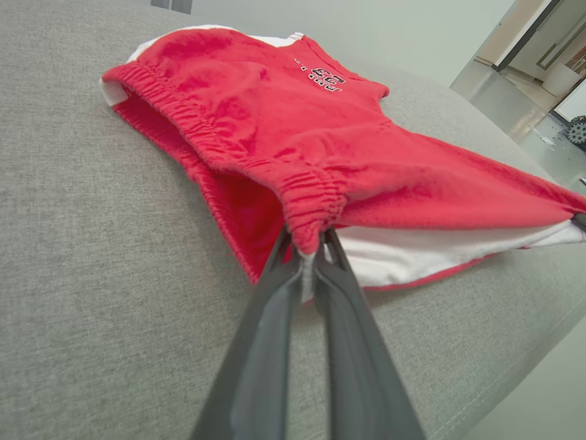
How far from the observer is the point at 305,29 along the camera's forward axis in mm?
701

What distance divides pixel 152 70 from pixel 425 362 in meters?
0.25

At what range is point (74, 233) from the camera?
0.14 m

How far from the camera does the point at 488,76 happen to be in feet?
10.74

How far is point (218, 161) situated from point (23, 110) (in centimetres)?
11.8

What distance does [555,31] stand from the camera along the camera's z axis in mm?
3434

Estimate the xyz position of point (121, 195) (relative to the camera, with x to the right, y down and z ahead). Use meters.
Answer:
(-0.091, -0.013, 0.157)

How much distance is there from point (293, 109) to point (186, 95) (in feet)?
0.30

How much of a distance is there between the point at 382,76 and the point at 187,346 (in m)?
0.47

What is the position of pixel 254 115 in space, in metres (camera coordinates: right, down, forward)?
(-0.027, -0.074, 0.209)

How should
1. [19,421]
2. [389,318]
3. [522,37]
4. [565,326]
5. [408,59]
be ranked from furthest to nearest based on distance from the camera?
1. [522,37]
2. [408,59]
3. [565,326]
4. [389,318]
5. [19,421]

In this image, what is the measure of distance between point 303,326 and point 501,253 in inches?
8.90

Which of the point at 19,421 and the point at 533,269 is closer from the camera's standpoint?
the point at 19,421

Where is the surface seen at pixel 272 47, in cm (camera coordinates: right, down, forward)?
(-2.2, -18.4, 31.2)

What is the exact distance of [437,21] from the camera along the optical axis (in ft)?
2.71

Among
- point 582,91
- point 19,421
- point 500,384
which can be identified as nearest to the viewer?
point 19,421

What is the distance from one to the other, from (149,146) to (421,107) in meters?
0.40

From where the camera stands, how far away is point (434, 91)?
52.1 cm

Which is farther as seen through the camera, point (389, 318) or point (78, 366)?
point (389, 318)

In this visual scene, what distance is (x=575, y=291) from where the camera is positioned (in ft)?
1.06

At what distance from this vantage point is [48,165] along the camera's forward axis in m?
0.15

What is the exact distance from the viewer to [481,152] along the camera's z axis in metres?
0.41

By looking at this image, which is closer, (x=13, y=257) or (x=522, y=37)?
(x=13, y=257)
